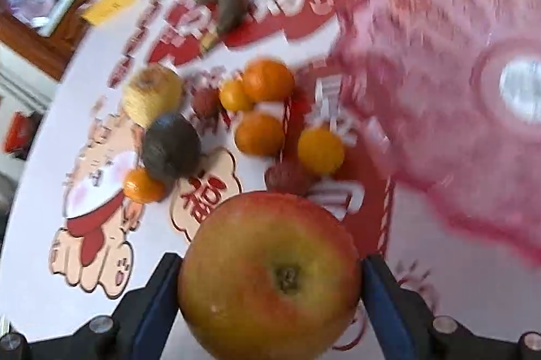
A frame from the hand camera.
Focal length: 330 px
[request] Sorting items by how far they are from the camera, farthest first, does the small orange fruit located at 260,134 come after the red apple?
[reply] no
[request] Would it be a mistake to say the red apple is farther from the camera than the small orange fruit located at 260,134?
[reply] yes
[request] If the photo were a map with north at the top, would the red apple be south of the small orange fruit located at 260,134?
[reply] yes
